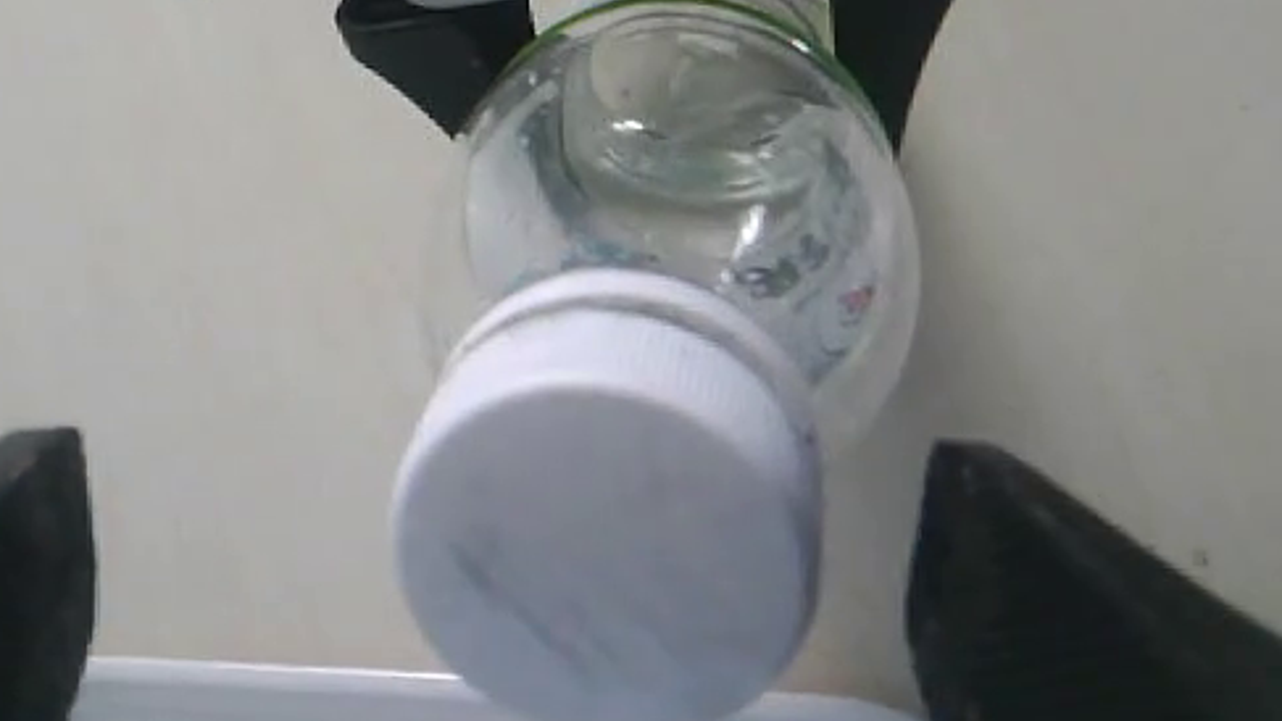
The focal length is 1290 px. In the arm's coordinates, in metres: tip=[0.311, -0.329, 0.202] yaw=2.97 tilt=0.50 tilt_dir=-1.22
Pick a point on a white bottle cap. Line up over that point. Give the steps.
White bottle cap: at (604, 514)
Going straight down, the gripper lands at: (521, 532)
Error right in the picture ≈ 0.010 m
Error up in the picture ≈ 0.004 m
Picture right, in the arm's axes = (cos(yaw), sin(yaw)) = (cos(2.97), sin(2.97)) = (-0.985, 0.171)
Picture up, in the arm's axes = (-sin(yaw), cos(yaw)) = (-0.171, -0.985)
Move = error right × picture right + error up × picture up = 0.010 × (-0.985, 0.171) + 0.004 × (-0.171, -0.985) = (-0.011, -0.002) m
Target = tip + move = (0.311, -0.329) + (-0.011, -0.002) = (0.300, -0.331) m
Distance to move = √((-0.011)² + (-0.002)²) = 0.011 m
Already lined up (within 0.02 m)? 0.011 < 0.02, so yes
